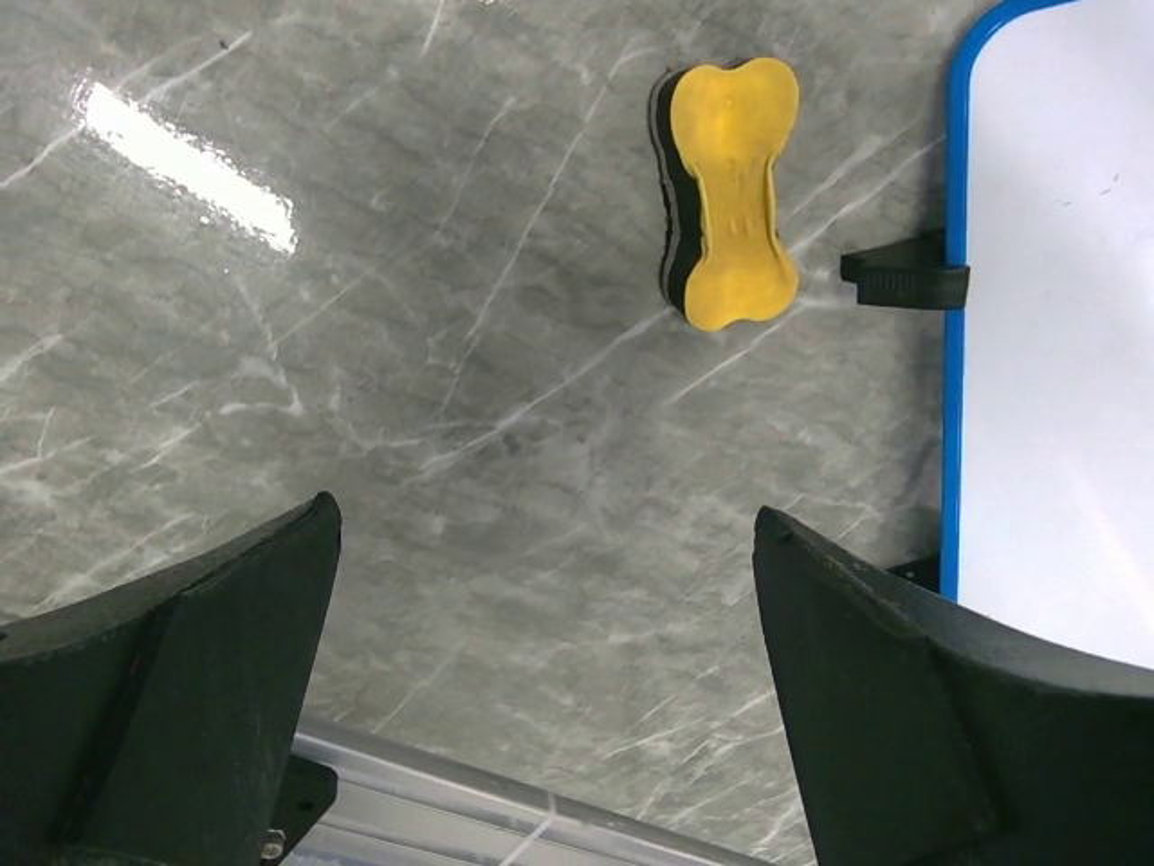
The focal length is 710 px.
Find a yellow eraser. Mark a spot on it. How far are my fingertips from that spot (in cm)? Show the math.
Where the fingertips would meet: at (546, 521), depth ≈ 14.9 cm
Yellow eraser: at (731, 190), depth ≈ 19.7 cm
Ahead = object depth − fingertip depth = 19.7 − 14.9 = 4.8 cm
Right of the fingertips ≈ 5.0 cm
Down from the fingertips ≈ -8.7 cm
Distance = √(ahead² + right² + down²) = √(4.8² + 5.0² + (-8.7)²) = 11.1 cm
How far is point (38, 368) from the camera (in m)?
0.200
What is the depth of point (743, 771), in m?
0.364
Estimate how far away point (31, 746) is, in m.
0.065
